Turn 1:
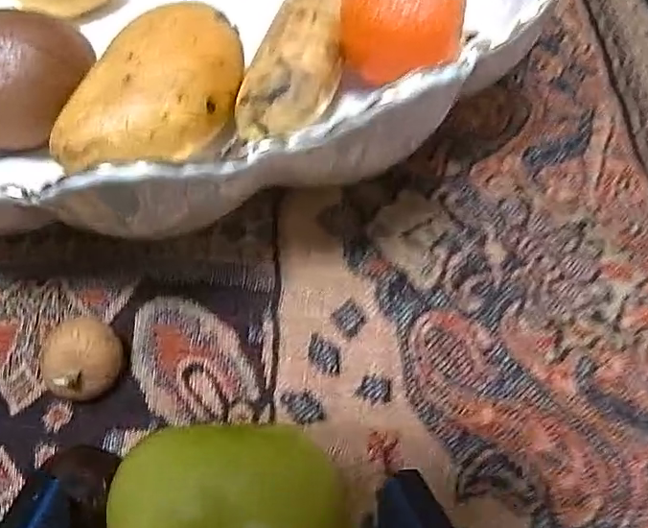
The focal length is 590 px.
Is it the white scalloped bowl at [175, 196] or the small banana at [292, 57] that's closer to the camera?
white scalloped bowl

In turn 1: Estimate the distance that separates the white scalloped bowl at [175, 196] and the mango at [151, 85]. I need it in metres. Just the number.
0.061

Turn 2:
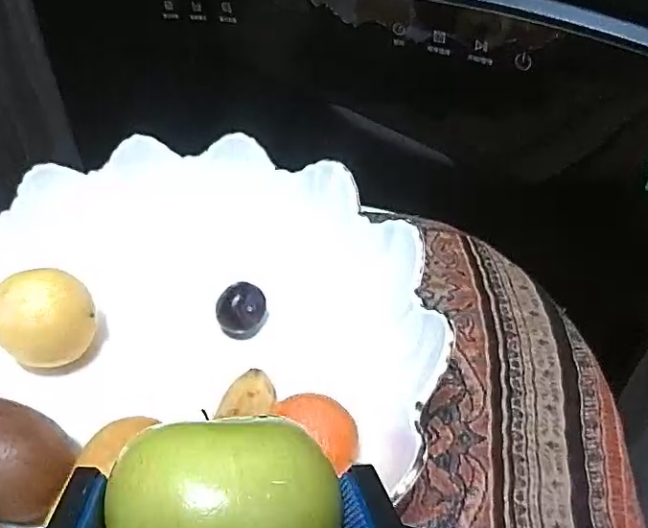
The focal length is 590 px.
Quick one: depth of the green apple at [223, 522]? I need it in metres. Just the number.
0.090

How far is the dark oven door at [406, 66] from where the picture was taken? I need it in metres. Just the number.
0.387

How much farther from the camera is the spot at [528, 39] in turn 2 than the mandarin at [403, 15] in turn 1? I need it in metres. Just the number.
0.167

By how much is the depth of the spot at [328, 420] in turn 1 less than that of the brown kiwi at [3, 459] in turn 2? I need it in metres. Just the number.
0.066

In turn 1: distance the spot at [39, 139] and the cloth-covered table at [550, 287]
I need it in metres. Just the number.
0.169

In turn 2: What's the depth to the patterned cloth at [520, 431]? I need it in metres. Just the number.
0.276

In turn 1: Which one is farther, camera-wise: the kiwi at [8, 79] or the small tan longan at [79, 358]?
kiwi

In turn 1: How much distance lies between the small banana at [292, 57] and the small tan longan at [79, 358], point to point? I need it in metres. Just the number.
0.109

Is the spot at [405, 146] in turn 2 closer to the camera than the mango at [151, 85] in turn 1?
Nope.

